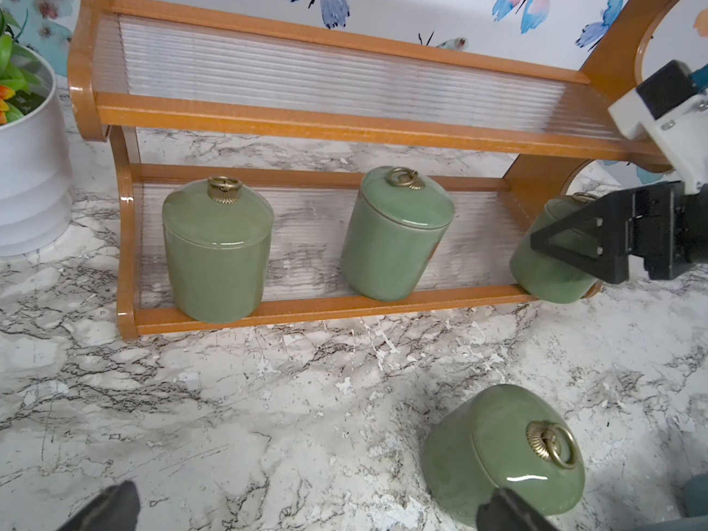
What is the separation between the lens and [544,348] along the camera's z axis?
1.341 feet

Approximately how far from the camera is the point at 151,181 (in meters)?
0.351

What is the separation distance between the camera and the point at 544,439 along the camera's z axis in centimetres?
22.7

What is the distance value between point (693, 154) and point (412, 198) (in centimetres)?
20.2

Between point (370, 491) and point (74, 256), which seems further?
point (74, 256)

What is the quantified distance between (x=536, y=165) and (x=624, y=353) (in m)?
0.224

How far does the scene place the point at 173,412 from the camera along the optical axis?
24.3 centimetres

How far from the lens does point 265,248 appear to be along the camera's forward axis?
250 millimetres

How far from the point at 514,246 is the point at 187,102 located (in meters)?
0.416

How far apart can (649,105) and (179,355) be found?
400 millimetres

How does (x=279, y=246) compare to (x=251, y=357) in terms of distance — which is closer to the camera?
(x=251, y=357)

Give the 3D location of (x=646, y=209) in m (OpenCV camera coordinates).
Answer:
(0.211, -0.037, 0.303)

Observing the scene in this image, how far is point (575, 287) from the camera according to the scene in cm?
38.7

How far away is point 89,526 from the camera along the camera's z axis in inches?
2.56

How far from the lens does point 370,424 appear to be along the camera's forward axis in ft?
0.952

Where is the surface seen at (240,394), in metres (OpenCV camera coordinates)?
(-0.089, 0.094, 0.268)

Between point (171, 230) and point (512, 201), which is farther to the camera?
point (512, 201)

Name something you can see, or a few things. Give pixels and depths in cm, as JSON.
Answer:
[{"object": "tilted green canister", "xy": [550, 266], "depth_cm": 37.2}]
